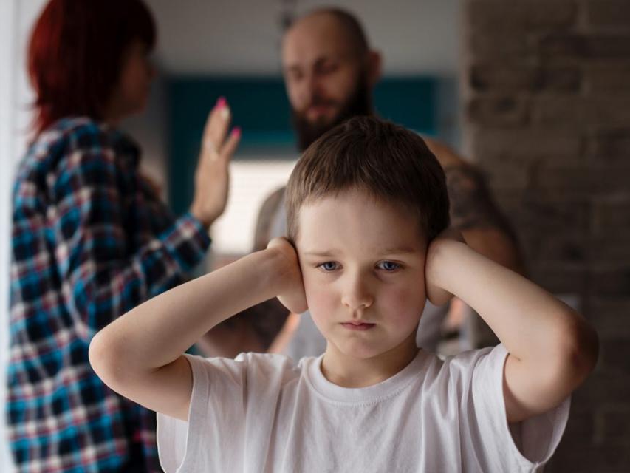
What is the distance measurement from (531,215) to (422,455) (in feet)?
4.63

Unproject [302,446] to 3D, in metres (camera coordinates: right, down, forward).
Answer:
(-0.01, 0.20, 0.73)

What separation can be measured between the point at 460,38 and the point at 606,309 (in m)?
0.84

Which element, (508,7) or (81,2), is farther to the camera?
(508,7)

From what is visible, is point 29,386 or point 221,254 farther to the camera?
point 221,254

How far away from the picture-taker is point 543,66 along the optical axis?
1.98 m

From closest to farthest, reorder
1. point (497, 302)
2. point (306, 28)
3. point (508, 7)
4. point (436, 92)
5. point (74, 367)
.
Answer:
1. point (497, 302)
2. point (74, 367)
3. point (306, 28)
4. point (508, 7)
5. point (436, 92)

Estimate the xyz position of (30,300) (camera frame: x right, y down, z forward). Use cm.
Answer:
(-42, 9, 110)

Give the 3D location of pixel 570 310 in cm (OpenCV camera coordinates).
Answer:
(22, 6, 65)

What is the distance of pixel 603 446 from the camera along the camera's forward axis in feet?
6.52

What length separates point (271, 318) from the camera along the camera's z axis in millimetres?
1359

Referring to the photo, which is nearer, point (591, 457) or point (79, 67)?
point (79, 67)

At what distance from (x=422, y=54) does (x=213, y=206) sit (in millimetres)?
3594

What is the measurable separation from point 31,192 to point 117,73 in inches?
10.4

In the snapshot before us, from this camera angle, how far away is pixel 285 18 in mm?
3965

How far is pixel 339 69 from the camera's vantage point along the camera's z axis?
1.44 m

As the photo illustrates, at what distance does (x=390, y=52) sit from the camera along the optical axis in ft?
14.8

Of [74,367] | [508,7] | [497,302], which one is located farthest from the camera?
[508,7]

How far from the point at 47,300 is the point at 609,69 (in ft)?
5.11

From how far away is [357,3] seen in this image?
3726mm

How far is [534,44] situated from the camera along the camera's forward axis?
77.9 inches

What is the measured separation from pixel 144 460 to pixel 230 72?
419cm

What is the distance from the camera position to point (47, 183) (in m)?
1.12
